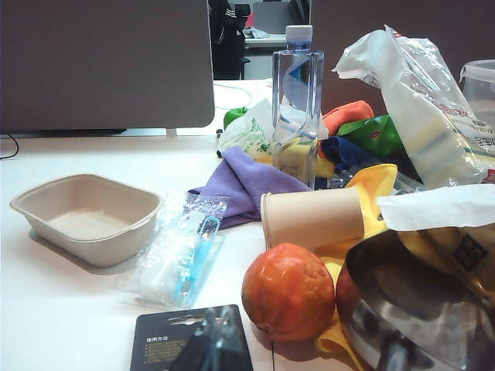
If the image were cropped to keep only x >= width / 2, would the part of the yellow cloth seen at 373,182 be cut out?
Answer:
No
Is the yellow cloth seen at 373,182 farther from the left or right edge of the photo?
Answer:
Left
